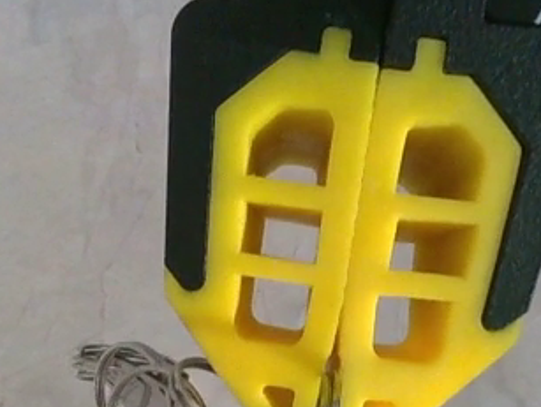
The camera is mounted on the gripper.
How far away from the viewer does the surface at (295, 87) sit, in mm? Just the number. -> 88
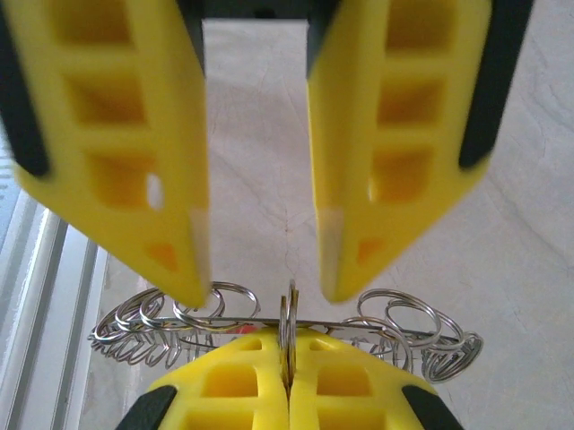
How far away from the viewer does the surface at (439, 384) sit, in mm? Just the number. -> 257
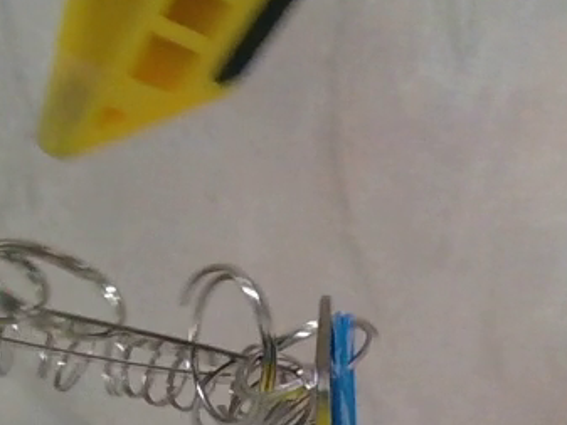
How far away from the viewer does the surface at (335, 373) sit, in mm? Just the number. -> 77
